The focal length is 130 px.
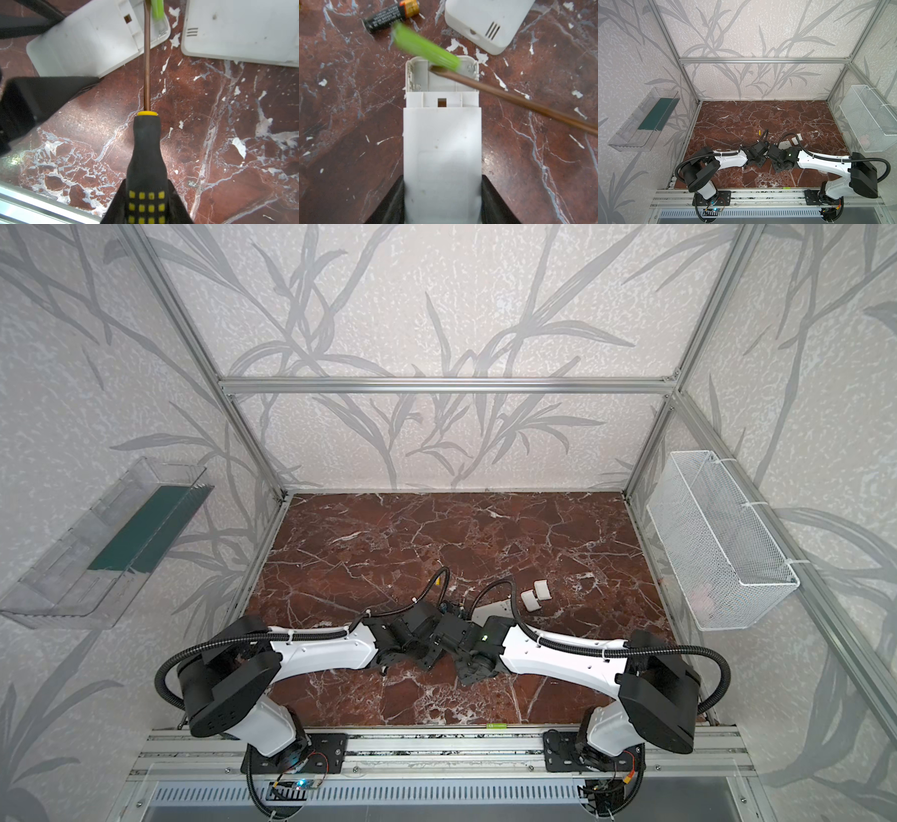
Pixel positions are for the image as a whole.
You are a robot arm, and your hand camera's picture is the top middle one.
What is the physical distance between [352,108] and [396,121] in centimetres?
3.6

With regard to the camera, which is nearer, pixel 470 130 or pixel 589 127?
pixel 470 130

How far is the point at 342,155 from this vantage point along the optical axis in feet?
0.314

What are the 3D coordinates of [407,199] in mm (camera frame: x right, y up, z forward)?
(-27, -54, 82)

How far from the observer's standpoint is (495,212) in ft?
0.217

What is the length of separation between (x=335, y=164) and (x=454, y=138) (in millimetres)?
96

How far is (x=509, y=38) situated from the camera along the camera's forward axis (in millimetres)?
90

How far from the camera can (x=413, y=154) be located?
8.2cm

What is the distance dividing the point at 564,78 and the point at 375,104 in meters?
0.153

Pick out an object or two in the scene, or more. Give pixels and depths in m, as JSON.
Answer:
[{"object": "screwdriver", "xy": [518, 101], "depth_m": 0.103}, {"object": "white remote", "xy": [441, 139], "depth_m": 0.082}]

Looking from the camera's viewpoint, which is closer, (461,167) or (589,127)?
(461,167)

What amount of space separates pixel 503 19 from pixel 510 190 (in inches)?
4.68

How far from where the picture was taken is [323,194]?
0.311 feet

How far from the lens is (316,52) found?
9.6cm

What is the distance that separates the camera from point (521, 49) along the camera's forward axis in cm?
10.4

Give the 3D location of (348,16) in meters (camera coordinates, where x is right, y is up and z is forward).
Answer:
(-0.080, 0.072, 0.098)

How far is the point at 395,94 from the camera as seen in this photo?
0.323 feet
